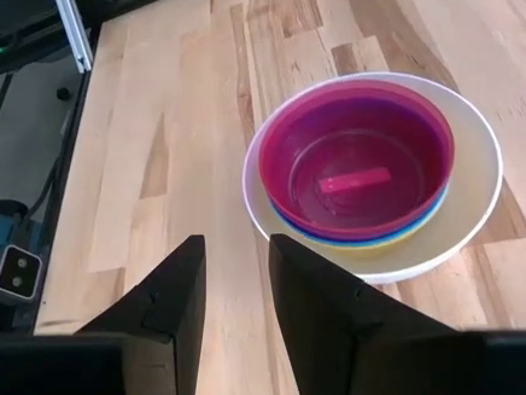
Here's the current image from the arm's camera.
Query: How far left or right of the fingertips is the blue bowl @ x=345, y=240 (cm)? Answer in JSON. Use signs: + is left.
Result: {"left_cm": -7.3}
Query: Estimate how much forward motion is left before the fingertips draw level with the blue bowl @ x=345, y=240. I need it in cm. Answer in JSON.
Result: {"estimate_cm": 11.2}
